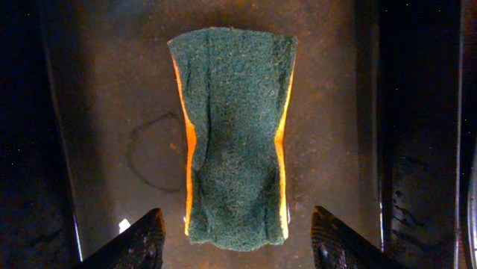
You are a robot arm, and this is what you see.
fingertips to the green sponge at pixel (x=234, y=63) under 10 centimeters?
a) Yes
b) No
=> a
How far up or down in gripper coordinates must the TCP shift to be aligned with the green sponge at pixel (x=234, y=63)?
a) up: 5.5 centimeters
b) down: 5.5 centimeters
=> a
